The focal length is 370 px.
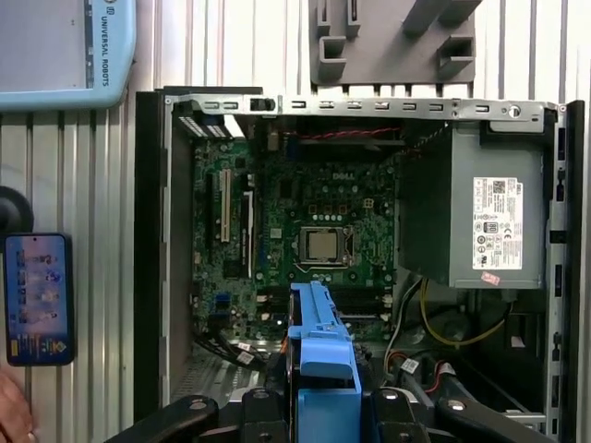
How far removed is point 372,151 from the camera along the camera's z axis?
339 millimetres

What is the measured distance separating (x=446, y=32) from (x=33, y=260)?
0.587 meters

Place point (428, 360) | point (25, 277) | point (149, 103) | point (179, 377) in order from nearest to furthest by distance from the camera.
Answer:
point (149, 103) → point (179, 377) → point (428, 360) → point (25, 277)

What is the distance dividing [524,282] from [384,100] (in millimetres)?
193

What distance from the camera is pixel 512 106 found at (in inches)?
11.46

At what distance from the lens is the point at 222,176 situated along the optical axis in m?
0.434

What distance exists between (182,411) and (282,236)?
347 mm

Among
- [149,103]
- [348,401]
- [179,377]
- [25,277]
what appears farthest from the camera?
[25,277]

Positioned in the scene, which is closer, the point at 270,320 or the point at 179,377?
the point at 179,377

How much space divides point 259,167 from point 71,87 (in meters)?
0.240

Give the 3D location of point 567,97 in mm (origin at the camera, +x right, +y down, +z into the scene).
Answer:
(347, -164, 461)

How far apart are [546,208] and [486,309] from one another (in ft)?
0.580

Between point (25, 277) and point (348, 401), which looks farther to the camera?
point (25, 277)

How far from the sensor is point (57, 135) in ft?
1.502

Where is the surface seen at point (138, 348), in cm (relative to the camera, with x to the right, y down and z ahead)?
(-12.4, 9.7, 28.7)

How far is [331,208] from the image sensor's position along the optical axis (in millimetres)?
439

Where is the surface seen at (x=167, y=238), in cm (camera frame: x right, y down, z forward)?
(-10.3, 1.0, 29.2)

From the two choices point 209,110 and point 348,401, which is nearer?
point 348,401

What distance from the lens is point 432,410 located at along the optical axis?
107mm

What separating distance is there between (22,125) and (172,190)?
0.307m

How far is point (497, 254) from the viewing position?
1.002ft

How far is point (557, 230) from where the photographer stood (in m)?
0.296

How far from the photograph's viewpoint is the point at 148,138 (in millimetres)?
287
